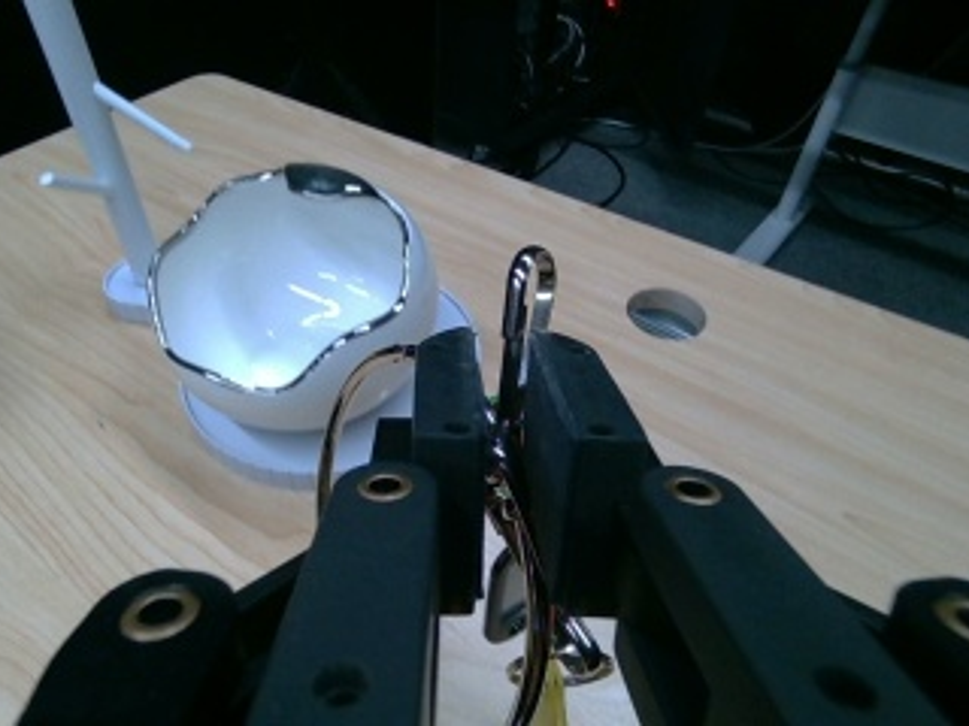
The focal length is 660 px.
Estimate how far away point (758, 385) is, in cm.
37.4
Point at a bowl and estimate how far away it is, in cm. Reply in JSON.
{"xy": [295, 282], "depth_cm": 36.5}
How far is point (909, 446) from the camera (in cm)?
34.4
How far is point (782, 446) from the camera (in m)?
0.344
